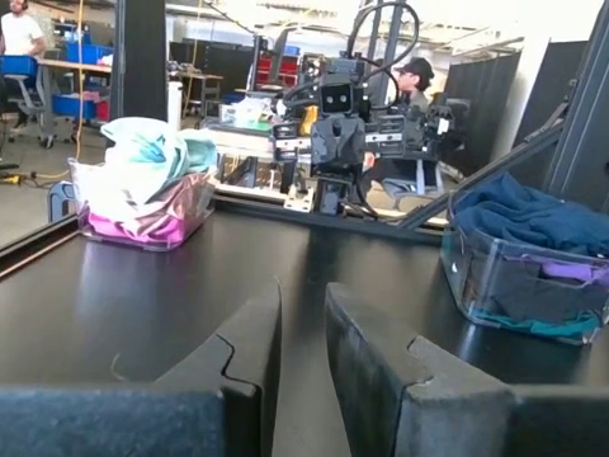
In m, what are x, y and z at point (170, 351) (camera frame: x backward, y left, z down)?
(-0.363, 0.122, 0.111)

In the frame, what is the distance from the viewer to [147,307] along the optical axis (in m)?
0.422

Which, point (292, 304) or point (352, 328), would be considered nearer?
point (352, 328)

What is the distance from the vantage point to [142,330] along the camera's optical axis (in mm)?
385

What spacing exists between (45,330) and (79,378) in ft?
0.270

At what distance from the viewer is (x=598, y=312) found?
1.580ft

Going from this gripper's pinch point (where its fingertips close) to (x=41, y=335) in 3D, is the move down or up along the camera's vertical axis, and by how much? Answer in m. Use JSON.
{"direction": "down", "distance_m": 0.078}

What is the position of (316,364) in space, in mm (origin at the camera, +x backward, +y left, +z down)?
(-374, -10, 124)

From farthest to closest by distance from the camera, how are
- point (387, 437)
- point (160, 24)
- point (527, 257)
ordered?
point (160, 24), point (527, 257), point (387, 437)

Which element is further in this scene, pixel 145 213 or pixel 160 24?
pixel 160 24

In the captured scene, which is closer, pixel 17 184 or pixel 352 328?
pixel 352 328

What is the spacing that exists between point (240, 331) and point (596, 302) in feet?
1.721

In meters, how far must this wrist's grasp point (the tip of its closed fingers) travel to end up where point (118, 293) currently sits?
0.394

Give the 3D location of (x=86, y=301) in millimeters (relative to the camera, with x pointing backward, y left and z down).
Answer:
(-416, 231, 77)

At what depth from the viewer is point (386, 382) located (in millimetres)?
66

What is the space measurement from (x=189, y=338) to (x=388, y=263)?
337mm

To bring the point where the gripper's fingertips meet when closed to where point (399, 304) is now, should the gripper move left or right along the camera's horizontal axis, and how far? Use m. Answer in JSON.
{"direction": "right", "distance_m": 0.113}

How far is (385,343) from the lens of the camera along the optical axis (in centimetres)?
7.3

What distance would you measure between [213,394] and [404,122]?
0.584 meters

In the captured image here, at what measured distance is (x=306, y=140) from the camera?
591 millimetres

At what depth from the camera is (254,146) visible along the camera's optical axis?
73.53 inches

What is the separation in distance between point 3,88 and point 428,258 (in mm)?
4923

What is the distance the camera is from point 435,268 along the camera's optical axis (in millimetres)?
631

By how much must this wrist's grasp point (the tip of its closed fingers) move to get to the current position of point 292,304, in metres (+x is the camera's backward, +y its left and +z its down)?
(-0.362, 0.015, 0.067)

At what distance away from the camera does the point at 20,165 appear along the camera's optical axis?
11.855ft

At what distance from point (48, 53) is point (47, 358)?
5.146 metres

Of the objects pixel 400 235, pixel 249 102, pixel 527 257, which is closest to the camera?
pixel 527 257
